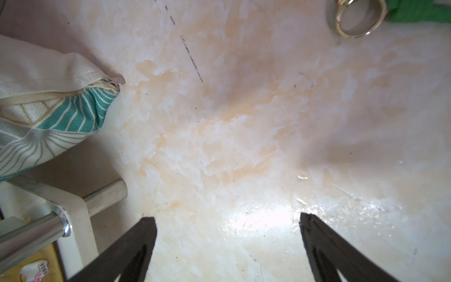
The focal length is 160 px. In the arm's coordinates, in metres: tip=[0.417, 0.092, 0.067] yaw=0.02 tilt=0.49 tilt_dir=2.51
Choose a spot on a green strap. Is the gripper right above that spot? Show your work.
Green strap: at (406, 11)
Going straight down, the gripper lands at: (251, 187)
Offset right in the picture ≈ 0.083 m
Offset up in the picture ≈ 0.114 m
Picture right, in the arm's axes = (cos(yaw), sin(yaw)) = (cos(0.02), sin(0.02)) = (1.000, 0.020)
Picture up, in the arm's axes = (-sin(yaw), cos(yaw)) = (-0.020, 1.000)
Move = offset right × picture right + offset up × picture up = 0.083 × (1.000, 0.020) + 0.114 × (-0.020, 1.000) = (0.081, 0.116) m
Target = tip + move = (0.417, 0.092) + (0.081, 0.116) = (0.498, 0.208) m
Distance to move = √(0.081² + 0.116²) = 0.141 m
Lined up (within 0.02 m)? 0.141 ≥ 0.02, so no
